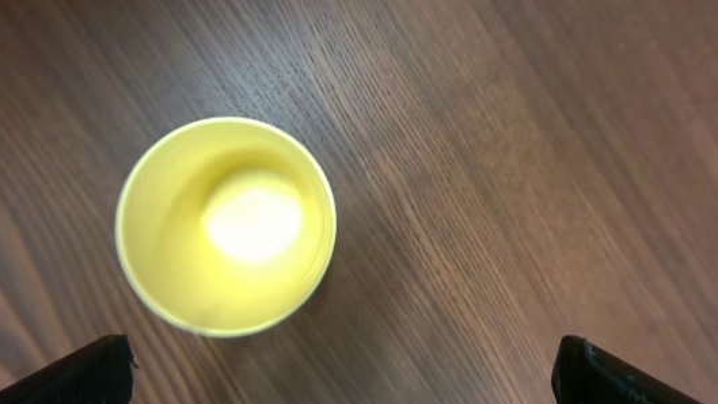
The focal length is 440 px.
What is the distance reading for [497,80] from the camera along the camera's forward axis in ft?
0.839

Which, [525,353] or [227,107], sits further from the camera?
[525,353]

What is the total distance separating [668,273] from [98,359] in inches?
12.14

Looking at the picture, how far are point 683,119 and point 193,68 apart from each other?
11.43 inches

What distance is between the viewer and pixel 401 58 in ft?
0.813

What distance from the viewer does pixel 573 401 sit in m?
0.088

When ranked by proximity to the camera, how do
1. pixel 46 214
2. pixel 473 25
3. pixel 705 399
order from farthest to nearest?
pixel 705 399 > pixel 473 25 > pixel 46 214

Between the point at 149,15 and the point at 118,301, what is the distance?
0.505ft

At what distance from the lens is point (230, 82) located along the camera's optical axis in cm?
23.6

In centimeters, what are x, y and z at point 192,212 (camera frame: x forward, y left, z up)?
(22.1, 8.5, -0.5)

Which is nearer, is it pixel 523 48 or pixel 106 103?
pixel 106 103

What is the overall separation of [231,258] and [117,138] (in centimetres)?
8.8

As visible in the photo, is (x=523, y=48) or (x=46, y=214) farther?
(x=523, y=48)

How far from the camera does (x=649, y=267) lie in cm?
27.3

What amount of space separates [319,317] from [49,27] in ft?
0.692

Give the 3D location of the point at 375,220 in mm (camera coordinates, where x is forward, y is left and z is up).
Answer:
(249, -9, -10)

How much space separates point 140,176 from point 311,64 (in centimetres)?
12.1

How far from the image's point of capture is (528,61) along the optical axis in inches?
10.16

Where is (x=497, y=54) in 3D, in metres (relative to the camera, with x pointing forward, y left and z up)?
(0.255, -0.079, 0.085)

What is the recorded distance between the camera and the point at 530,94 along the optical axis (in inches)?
10.19

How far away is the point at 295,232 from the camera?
24.0 centimetres

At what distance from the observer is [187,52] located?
0.232 meters

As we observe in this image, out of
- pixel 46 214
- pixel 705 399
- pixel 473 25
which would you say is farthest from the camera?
pixel 705 399
